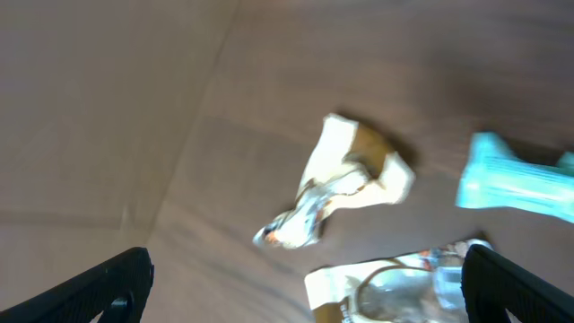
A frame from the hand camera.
required lateral move for the teal packet: right
end effector approach distance the teal packet: 189 mm
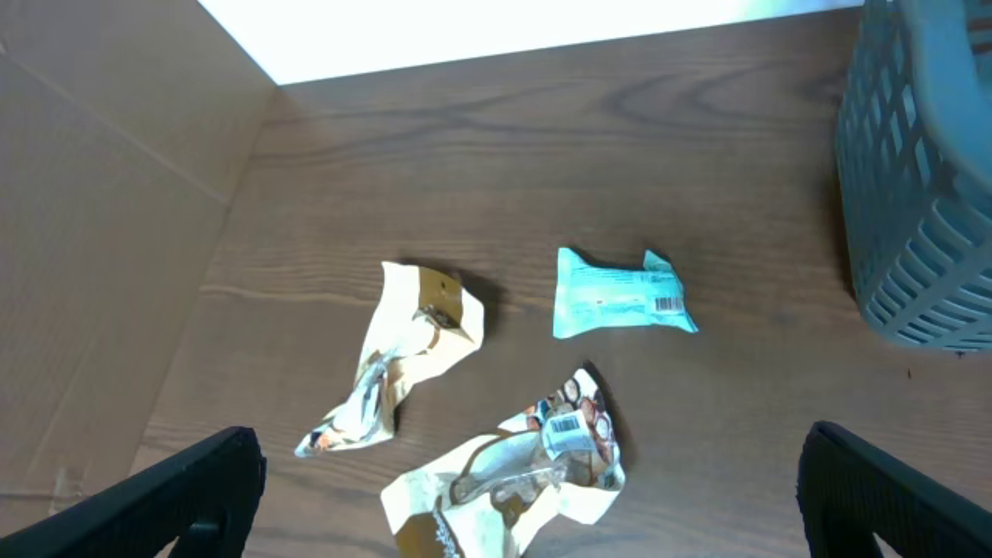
required lateral move for the tan packet at pixel (425, 327): left
end effector approach distance the barcode at pixel (667, 304): 304 mm
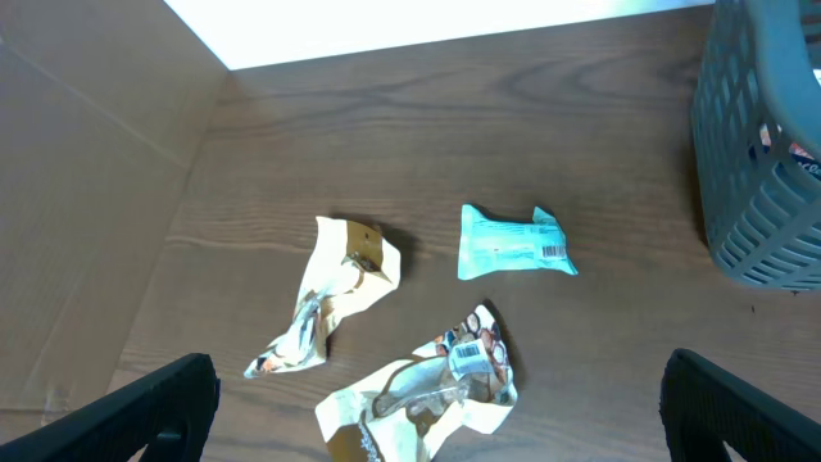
required lateral move for the teal packet: right
end effector approach distance the wrapper at pixel (352, 271): 336 mm
